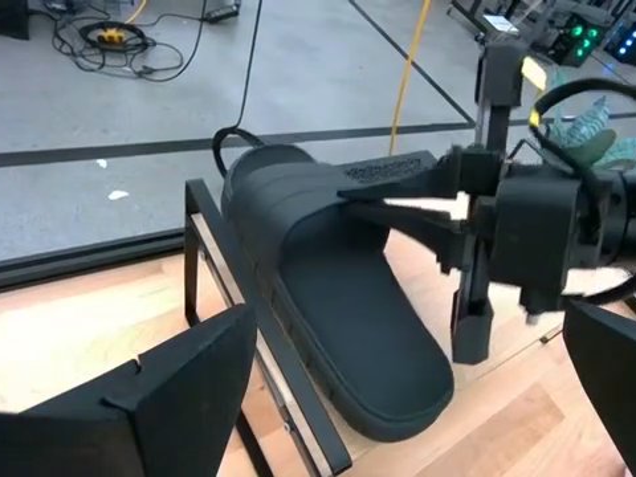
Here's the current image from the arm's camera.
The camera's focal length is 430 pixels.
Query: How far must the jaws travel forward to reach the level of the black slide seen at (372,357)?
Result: 11.8 cm
